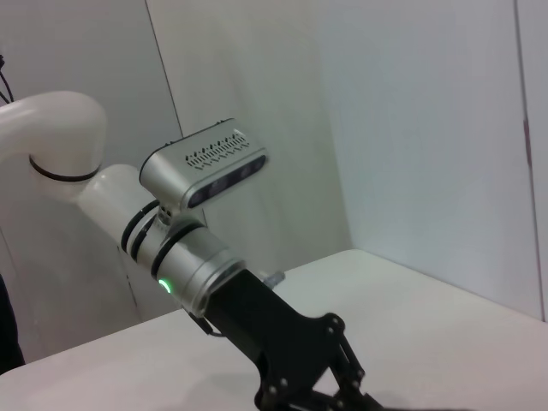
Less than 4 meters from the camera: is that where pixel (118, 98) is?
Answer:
yes
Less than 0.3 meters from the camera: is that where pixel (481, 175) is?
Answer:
no
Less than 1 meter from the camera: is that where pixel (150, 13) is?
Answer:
no
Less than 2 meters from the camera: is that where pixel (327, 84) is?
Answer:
yes
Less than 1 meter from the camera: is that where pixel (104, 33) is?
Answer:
no
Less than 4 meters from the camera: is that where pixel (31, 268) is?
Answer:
yes
